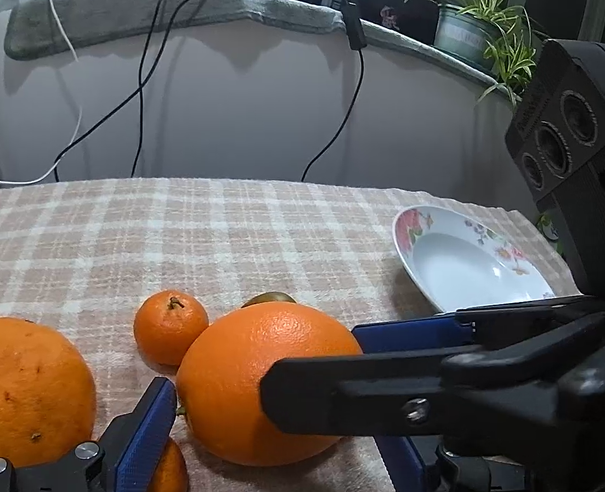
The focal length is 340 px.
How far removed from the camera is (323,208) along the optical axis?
31.6 centimetres

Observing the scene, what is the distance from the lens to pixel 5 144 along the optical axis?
0.323 metres

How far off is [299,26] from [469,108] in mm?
333

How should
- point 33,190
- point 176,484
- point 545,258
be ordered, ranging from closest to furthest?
point 176,484, point 33,190, point 545,258

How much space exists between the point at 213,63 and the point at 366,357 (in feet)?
1.392

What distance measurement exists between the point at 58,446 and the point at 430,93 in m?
0.597

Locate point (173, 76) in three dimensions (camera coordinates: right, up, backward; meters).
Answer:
(-0.157, 0.223, -0.372)

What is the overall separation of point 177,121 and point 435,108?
0.404 m

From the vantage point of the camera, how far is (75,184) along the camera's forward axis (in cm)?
25.4

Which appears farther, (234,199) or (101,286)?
(234,199)

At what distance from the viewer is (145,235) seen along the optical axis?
22.2cm

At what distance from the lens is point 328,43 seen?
15.76 inches

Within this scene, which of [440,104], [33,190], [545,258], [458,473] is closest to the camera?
[458,473]

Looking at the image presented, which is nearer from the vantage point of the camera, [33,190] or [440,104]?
[33,190]

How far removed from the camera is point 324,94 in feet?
1.475

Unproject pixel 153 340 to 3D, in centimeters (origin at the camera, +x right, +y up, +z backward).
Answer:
(-6.7, -4.1, -13.6)

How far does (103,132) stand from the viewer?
38.2 centimetres

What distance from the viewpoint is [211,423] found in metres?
0.094

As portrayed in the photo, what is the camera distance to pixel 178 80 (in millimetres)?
378

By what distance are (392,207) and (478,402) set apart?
32.7 cm

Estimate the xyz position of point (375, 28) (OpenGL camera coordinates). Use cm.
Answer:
(10.8, 30.8, -39.5)

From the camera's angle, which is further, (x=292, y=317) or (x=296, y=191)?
(x=296, y=191)
